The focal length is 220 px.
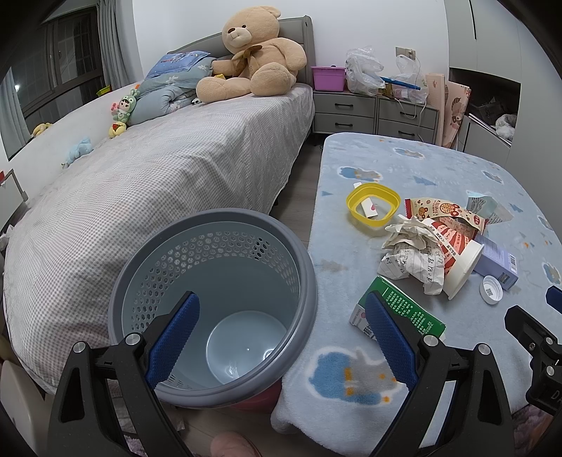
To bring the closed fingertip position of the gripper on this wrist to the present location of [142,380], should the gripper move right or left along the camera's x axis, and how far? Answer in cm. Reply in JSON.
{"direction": "left", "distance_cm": 4.4}

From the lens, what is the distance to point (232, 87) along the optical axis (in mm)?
999

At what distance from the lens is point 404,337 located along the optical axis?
0.231ft

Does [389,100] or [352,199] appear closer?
[352,199]

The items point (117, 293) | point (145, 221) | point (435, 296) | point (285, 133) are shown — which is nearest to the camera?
point (435, 296)

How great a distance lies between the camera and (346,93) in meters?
1.198

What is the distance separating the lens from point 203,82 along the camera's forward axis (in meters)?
0.923

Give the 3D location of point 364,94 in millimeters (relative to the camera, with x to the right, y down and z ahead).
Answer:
(566, -1002, 1159)

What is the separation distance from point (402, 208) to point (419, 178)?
0.450 ft

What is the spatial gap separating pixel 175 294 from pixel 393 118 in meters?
1.618

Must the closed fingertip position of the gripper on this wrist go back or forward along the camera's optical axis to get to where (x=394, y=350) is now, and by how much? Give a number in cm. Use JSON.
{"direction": "back", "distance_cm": 5.7}

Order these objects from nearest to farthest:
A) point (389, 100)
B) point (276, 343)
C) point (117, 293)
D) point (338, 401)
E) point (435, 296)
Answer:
1. point (338, 401)
2. point (435, 296)
3. point (117, 293)
4. point (276, 343)
5. point (389, 100)

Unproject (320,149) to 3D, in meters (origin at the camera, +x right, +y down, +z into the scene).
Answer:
(0.290, -0.684, 1.513)

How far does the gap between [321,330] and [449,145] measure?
5.672 feet

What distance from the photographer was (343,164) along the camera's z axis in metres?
0.421

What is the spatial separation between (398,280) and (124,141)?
3.777 feet

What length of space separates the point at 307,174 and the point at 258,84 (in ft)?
1.955

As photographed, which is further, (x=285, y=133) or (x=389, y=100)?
(x=389, y=100)

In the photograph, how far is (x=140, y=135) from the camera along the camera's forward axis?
2.309 feet

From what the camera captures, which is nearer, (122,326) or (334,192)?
(122,326)

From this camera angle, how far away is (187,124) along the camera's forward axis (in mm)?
608

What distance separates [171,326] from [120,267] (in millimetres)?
281

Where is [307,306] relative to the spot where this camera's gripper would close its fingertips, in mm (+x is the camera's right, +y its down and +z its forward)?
(24, 27, 64)

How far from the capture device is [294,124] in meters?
0.979

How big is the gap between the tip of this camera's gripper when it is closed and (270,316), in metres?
0.328

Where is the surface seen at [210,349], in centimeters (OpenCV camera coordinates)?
(-14.6, 22.1, 38.3)

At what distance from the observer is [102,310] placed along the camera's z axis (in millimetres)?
236
